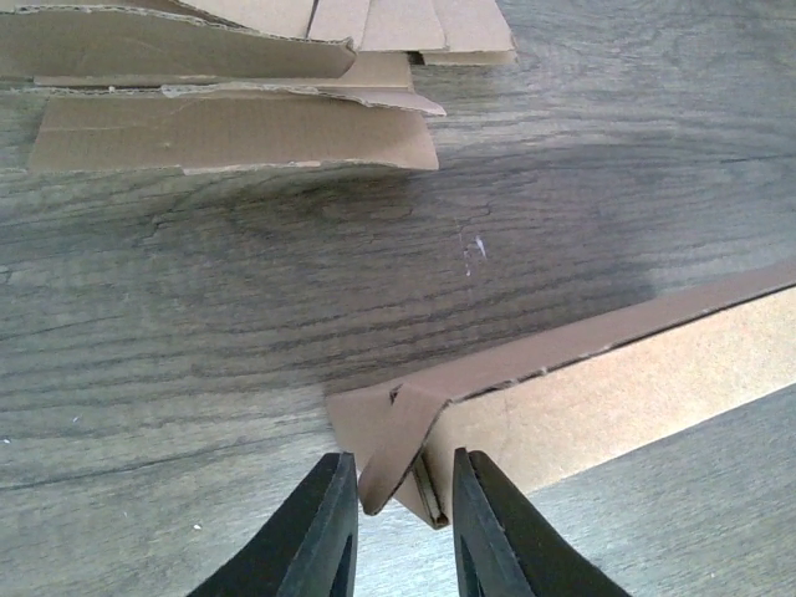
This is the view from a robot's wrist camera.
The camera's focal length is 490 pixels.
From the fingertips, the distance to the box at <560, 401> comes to 0.043 metres.
